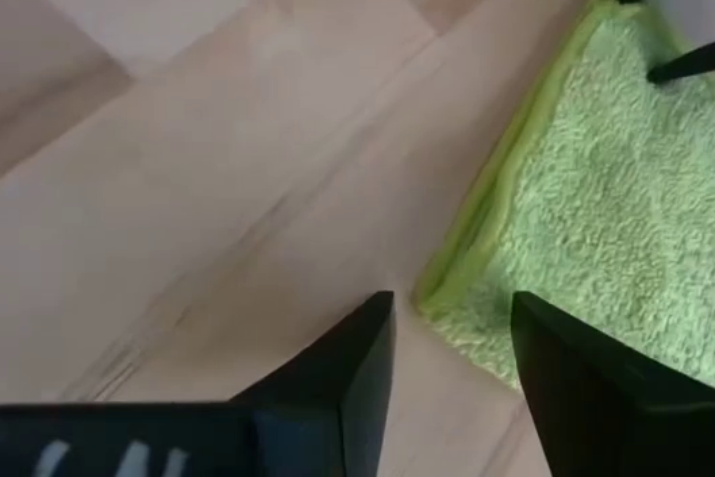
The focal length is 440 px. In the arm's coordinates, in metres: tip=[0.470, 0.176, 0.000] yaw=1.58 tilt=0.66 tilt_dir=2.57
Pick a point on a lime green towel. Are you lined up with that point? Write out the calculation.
Lime green towel: at (644, 214)
Spot straight below the gripper: (442, 310)
Gap right in the image ≈ 0.070 m
Gap up in the image ≈ 0.031 m
Image right, in the arm's axes = (cos(yaw), sin(yaw)) = (cos(1.58), sin(1.58)) = (-0.009, 1.000)
Image up, in the arm's axes = (-sin(yaw), cos(yaw)) = (-1.000, -0.009)
Move = gap right × image right + gap up × image up = 0.070 × (-0.009, 1.000) + 0.031 × (-1.000, -0.009) = (-0.032, 0.070) m
New position = tip + move = (0.470, 0.176) + (-0.032, 0.070) = (0.438, 0.246) m
Length of the move = √((-0.032)² + 0.070²) = 0.077 m
Lined up (within 0.02 m)? 0.077 ≥ 0.02, so no
